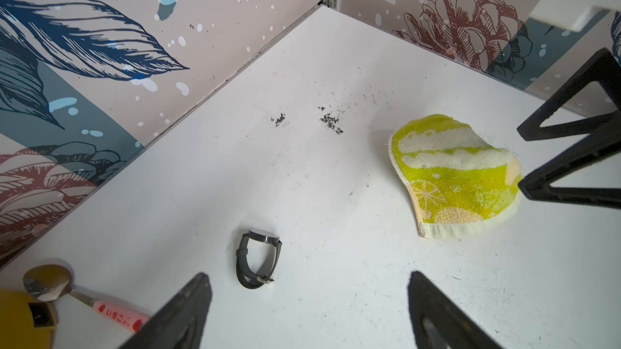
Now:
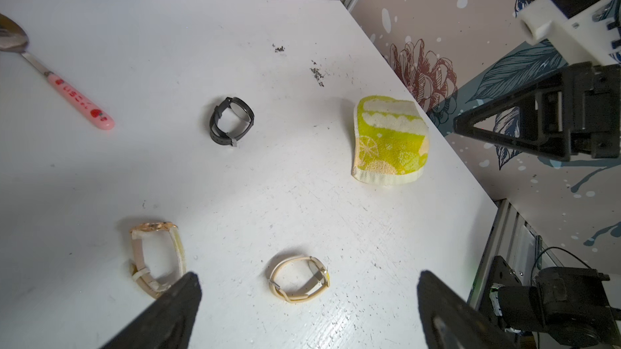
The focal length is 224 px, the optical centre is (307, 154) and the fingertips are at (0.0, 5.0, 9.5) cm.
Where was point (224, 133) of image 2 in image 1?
[255, 275]
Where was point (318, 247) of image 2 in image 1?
out of view
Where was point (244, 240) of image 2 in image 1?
out of view
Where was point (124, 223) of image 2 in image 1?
out of view
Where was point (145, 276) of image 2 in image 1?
out of view
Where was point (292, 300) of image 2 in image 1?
out of view
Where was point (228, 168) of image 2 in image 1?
[275, 313]
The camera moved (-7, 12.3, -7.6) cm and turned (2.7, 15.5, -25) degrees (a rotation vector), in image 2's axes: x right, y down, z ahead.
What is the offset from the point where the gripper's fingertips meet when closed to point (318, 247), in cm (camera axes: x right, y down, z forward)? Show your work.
In image 1: out of view, so can't triangulate
Depth by eye: about 31.4 cm
Right of the camera: about 1.7 cm
Down from the camera: about 12.2 cm
From the fingertips = (right, down, depth) - fingertips = (1.7, 12.2, 31.4) - (0.0, 5.0, 9.5) = (1.7, 7.2, 21.9) cm
Is that point where the fingertips would close? no
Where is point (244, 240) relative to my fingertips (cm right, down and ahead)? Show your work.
In image 1: out of view, so can't triangulate
Depth by eye: about 27.4 cm
Right of the camera: about -7.7 cm
Down from the camera: about 9.9 cm
From the fingertips = (right, down, depth) - fingertips = (-7.7, 9.9, 27.4) - (0.0, 5.0, 9.5) = (-7.7, 4.9, 17.9) cm
Is that point where the fingertips would close? no
